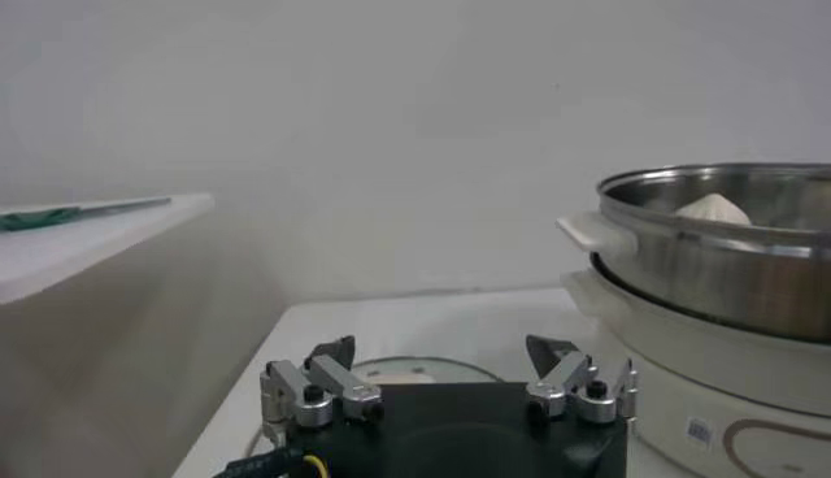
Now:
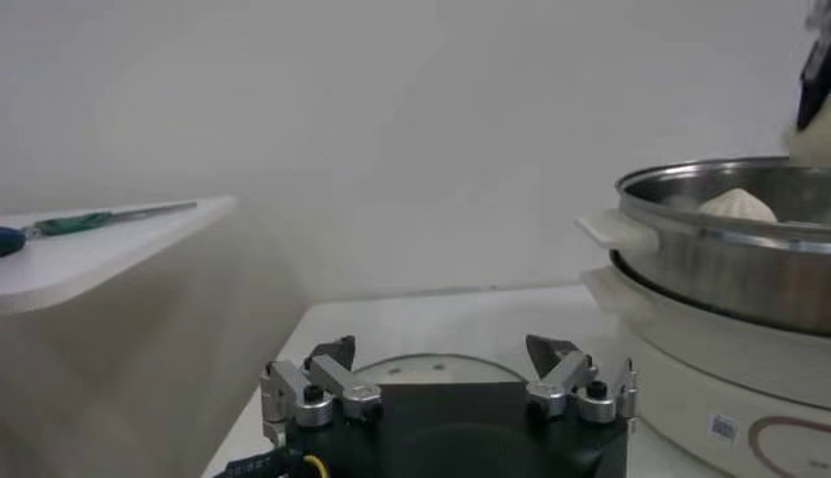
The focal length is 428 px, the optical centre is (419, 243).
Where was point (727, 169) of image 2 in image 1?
[705, 174]
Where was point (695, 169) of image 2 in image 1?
[673, 174]
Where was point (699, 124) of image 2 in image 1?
[679, 130]
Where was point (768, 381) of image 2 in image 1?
[743, 384]
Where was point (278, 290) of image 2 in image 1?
[256, 290]
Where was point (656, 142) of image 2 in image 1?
[637, 147]
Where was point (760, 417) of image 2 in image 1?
[735, 420]
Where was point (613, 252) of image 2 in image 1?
[593, 255]
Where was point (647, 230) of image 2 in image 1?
[626, 232]
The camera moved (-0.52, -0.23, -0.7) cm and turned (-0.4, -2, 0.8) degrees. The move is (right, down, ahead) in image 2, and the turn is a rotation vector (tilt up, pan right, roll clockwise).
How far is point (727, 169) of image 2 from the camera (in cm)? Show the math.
Same point in image 1: (705, 174)
Lens distortion: small
Without the rotation = (705, 174) rotated by (0.4, 2, -0.8) degrees = (726, 165)
Parallax in y = 165 - 169 = -4 px, too small to triangulate
Depth by eye ≈ 48.3 cm
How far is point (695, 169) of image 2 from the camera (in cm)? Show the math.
Same point in image 1: (673, 174)
Lens distortion: small
Without the rotation = (673, 174) rotated by (0.4, 2, -0.8) degrees = (693, 166)
Parallax in y = 166 - 169 = -3 px, too small to triangulate
Depth by eye ≈ 48.7 cm
